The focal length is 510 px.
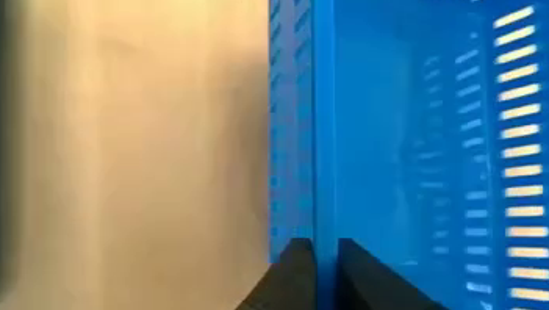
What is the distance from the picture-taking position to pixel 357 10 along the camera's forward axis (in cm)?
18.2

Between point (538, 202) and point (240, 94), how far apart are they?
0.111 meters

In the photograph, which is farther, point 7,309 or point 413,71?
point 413,71

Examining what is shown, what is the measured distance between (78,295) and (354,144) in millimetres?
103

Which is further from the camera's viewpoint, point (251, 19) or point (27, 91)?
point (251, 19)

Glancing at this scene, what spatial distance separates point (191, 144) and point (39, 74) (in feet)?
0.180

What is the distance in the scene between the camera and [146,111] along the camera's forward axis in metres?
0.174

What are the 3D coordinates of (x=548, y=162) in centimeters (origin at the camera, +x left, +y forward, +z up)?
(-9.3, 17.1, -0.2)

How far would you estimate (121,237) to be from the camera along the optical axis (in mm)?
165

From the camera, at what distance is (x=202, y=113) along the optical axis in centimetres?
17.9

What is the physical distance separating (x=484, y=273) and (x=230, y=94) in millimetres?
112

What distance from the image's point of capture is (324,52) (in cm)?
10.4

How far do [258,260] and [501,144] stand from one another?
99 millimetres

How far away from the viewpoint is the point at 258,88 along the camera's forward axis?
0.186 metres

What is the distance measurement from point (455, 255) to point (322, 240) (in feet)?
0.341

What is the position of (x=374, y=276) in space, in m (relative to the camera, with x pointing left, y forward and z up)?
(-0.016, 0.083, -0.020)

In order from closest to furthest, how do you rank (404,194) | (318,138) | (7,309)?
(318,138) < (7,309) < (404,194)

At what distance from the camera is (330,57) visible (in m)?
0.104

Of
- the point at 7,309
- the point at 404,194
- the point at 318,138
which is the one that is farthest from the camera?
the point at 404,194

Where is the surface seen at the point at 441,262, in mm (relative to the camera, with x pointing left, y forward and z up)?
(-59, 178, -38)

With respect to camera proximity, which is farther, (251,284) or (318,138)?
(251,284)

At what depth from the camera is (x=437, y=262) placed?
0.583ft

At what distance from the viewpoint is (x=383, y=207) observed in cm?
17.5
